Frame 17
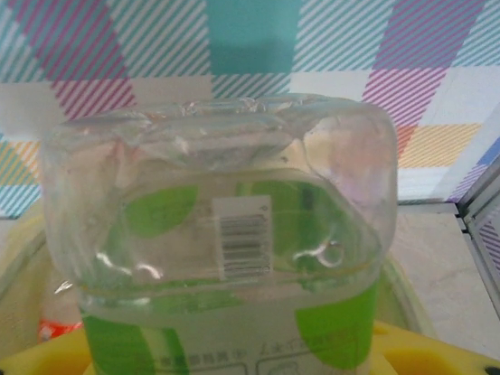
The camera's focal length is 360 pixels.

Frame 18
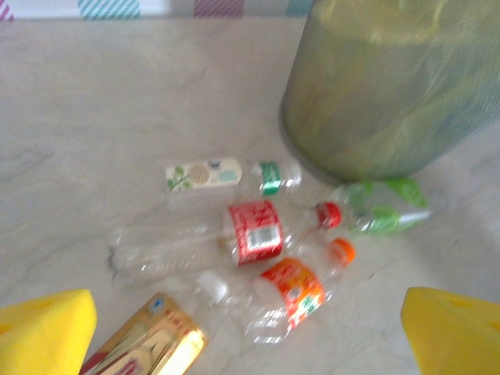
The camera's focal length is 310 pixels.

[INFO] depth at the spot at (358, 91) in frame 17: 42cm
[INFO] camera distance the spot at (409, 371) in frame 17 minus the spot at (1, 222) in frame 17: -48cm
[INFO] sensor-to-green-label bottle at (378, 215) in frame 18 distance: 33cm
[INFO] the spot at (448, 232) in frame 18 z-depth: 41cm
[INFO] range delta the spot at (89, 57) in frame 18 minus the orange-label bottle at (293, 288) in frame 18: 15cm
